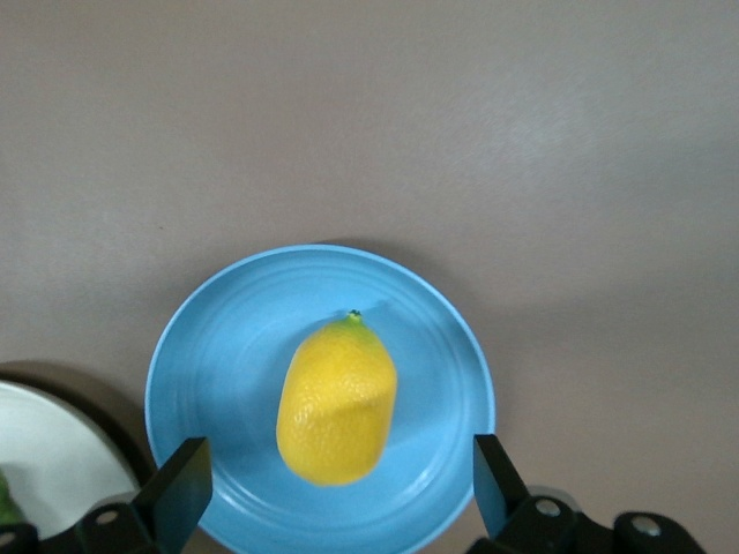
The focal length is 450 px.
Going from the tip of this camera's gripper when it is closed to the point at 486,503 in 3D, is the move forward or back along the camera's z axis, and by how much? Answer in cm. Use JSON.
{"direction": "back", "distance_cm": 3.1}

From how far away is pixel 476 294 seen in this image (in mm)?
264

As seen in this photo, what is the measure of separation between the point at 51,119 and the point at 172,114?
0.072 metres

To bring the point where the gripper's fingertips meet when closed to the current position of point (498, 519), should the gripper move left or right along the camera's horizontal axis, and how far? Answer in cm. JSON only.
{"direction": "right", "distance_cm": 4.5}

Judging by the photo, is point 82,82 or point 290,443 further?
point 82,82

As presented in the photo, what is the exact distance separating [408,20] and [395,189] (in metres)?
0.093

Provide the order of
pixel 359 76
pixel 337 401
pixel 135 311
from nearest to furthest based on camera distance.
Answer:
pixel 337 401
pixel 359 76
pixel 135 311

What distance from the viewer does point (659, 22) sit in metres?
0.240

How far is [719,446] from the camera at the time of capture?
0.271 metres

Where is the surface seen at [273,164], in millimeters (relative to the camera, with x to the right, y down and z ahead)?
(-57, -66, 257)

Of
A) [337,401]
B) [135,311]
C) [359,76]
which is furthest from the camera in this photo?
[135,311]

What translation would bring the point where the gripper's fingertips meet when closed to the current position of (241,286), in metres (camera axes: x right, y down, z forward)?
(-0.062, -0.055, 0.085)

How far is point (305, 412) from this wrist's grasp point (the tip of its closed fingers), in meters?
0.053

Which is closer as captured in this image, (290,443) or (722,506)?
(290,443)

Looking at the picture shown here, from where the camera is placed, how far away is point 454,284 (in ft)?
0.864

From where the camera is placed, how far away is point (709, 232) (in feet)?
0.835

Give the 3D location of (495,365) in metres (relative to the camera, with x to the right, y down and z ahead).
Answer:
(0.075, 0.052, 0.269)

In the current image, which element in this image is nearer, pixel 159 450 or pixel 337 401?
pixel 337 401

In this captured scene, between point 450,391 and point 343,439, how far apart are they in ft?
0.256

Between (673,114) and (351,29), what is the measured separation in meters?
0.186

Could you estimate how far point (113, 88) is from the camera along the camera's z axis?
25.4 centimetres

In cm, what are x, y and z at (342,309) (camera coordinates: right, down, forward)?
(-1.7, 1.8, 25.9)

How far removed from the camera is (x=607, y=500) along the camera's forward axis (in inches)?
10.94

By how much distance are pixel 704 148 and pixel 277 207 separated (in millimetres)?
244

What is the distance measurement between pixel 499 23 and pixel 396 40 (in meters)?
0.057

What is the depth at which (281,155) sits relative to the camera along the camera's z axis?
25.6cm

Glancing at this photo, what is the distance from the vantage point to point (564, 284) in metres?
0.261
